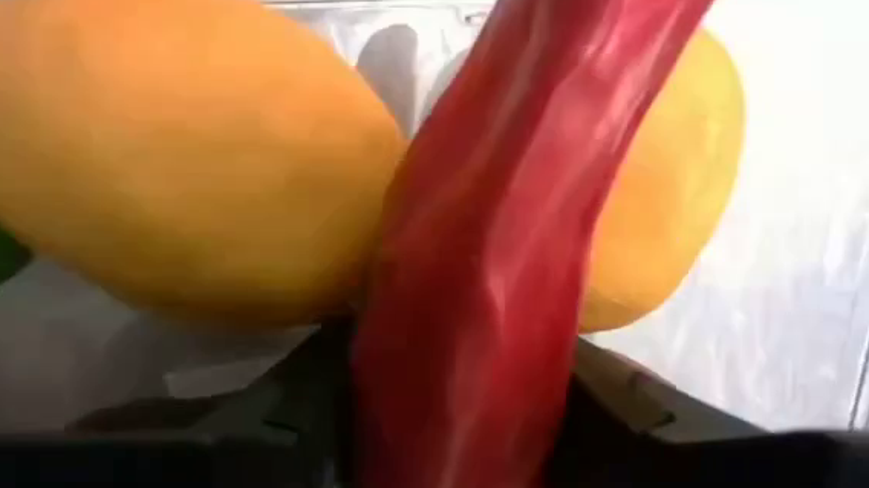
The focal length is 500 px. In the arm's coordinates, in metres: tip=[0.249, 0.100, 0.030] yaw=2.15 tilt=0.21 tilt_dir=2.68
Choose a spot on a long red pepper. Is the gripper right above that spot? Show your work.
Long red pepper: at (505, 259)
Spot straight below the gripper: (436, 331)
Gap right in the picture: about -0.002 m
Gap up in the picture: about 0.028 m
Picture right, in the arm's axes = (cos(yaw), sin(yaw)) = (cos(2.15), sin(2.15)) = (-0.547, 0.837)
Picture up, in the arm's axes = (-sin(yaw), cos(yaw)) = (-0.837, -0.547)
Move = gap right * picture right + gap up * picture up = -0.002 * (-0.547, 0.837) + 0.028 * (-0.837, -0.547) = (-0.022, -0.017) m
New position = tip + move = (0.249, 0.100) + (-0.022, -0.017) = (0.227, 0.083) m
Length of the move = sqrt((-0.022)^2 + (-0.017)^2) = 0.028 m
Lined up (within 0.02 m)? 0.028 >= 0.02, so no
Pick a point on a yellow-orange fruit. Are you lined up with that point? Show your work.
Yellow-orange fruit: at (153, 150)
Spot straight below the gripper: (436, 331)
Gap right in the picture: about -0.049 m
Gap up in the picture: about 0.040 m
Picture right, in the arm's axes = (cos(yaw), sin(yaw)) = (cos(2.15), sin(2.15)) = (-0.547, 0.837)
Picture up, in the arm's axes = (-sin(yaw), cos(yaw)) = (-0.837, -0.547)
Move = gap right * picture right + gap up * picture up = -0.049 * (-0.547, 0.837) + 0.040 * (-0.837, -0.547) = (-0.007, -0.063) m
New position = tip + move = (0.249, 0.100) + (-0.007, -0.063) = (0.242, 0.037) m
Length of the move = sqrt((-0.007)^2 + (-0.063)^2) = 0.063 m
Lined up (within 0.02 m)? 0.063 >= 0.02, so no
